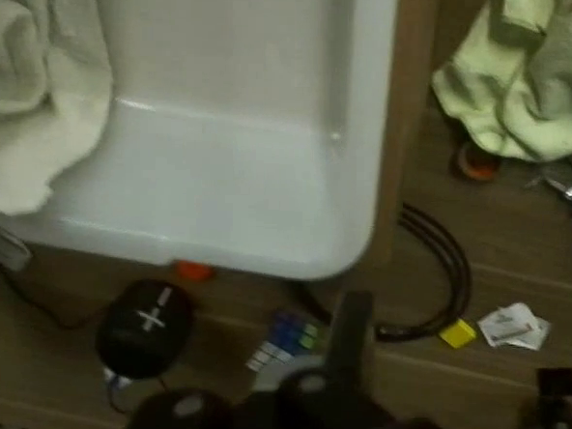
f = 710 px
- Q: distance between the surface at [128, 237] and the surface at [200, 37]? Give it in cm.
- ~11.7 centimetres.
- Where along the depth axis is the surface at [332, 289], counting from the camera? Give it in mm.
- ~824 millimetres.
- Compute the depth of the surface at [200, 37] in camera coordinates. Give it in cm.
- ~39.4 centimetres.
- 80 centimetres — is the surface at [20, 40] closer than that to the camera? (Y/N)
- Y.
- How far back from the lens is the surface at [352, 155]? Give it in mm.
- ~294 millimetres.
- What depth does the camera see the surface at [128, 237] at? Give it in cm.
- ~35.1 centimetres.
